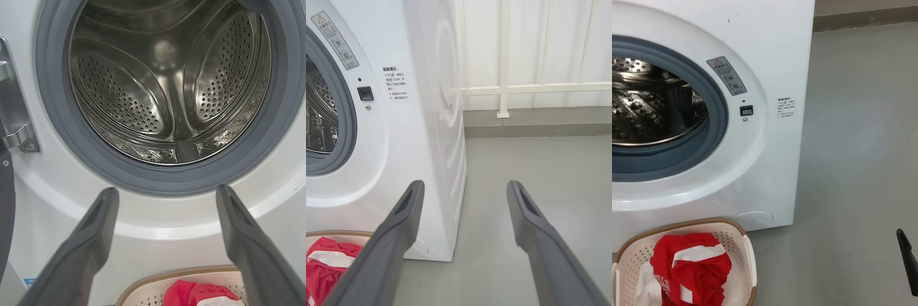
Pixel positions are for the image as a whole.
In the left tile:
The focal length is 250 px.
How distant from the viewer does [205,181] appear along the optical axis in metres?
0.396

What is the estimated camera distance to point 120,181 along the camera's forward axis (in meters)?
0.396

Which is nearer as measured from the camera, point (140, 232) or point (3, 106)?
point (3, 106)

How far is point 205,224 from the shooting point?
1.410ft

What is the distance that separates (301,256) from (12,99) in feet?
1.738

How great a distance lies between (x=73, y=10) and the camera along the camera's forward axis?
0.926 feet

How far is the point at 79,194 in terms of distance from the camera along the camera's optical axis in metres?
0.399

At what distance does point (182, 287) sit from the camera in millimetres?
428

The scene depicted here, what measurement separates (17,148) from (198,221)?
304mm

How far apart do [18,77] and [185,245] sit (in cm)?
37.2

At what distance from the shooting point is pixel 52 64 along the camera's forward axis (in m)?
0.307

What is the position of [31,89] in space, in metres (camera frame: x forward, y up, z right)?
(0.325, 0.080, -0.152)

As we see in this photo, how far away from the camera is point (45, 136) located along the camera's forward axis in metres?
0.355

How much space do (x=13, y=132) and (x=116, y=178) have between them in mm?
153

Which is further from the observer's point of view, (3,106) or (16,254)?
(16,254)

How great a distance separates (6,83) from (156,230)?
31.4 cm

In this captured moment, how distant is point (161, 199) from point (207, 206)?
83 mm

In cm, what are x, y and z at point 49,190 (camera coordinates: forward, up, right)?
(38.1, -5.8, -15.5)

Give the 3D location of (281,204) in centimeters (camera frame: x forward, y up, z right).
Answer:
(38.5, -8.5, 21.4)

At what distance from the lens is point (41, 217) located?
1.271 feet

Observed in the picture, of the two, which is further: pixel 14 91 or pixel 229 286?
pixel 229 286
